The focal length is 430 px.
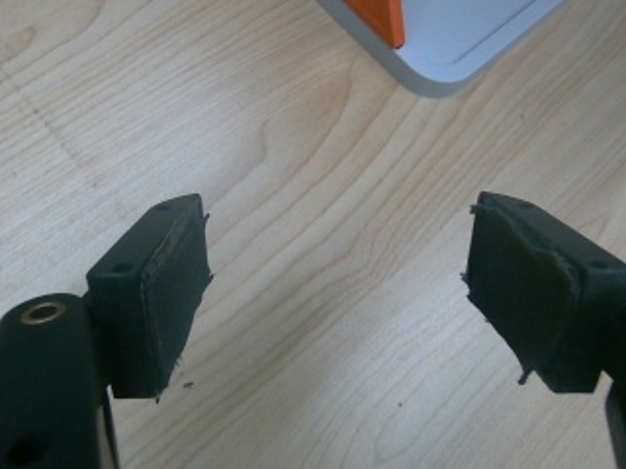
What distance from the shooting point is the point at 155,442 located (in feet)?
0.473

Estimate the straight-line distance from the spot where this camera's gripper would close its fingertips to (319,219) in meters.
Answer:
0.070

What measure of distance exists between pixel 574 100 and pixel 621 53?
0.050 m

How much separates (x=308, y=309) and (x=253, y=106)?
92 mm

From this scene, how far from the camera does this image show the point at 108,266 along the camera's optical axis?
7.4 cm

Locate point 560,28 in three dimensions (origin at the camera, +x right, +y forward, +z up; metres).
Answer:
(0.136, 0.233, 0.114)

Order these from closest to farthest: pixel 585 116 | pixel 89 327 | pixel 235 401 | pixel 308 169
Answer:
pixel 89 327
pixel 235 401
pixel 308 169
pixel 585 116

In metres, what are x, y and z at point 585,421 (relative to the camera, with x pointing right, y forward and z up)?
(0.110, 0.170, -0.075)

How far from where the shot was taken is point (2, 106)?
0.170 meters

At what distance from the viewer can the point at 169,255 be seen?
0.082 meters

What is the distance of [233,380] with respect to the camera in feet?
0.505

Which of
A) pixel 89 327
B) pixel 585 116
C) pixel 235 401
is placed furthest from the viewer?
pixel 585 116

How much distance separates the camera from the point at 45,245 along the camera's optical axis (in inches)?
6.19

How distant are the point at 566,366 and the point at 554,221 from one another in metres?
0.030

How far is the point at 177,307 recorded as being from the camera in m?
0.085

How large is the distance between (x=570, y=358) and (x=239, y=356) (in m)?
0.111

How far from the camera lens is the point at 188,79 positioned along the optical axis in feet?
0.614

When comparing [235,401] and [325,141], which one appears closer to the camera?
[235,401]

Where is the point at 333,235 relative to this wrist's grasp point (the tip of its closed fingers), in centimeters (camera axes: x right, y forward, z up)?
(0.4, 6.9, -0.5)

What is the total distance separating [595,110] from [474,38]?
75 millimetres

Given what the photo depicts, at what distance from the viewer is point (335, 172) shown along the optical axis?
18.5 cm

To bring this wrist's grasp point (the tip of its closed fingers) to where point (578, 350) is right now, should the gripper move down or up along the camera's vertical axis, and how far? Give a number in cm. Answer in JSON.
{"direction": "down", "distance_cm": 2.5}

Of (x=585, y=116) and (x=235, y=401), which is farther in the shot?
(x=585, y=116)

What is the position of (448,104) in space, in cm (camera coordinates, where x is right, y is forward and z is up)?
(6.6, 20.5, 6.3)

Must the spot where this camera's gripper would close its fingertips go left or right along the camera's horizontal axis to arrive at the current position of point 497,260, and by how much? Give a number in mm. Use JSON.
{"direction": "right", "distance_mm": 37}

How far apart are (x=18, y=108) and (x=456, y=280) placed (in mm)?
194

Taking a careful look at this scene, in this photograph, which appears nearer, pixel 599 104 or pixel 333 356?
pixel 333 356
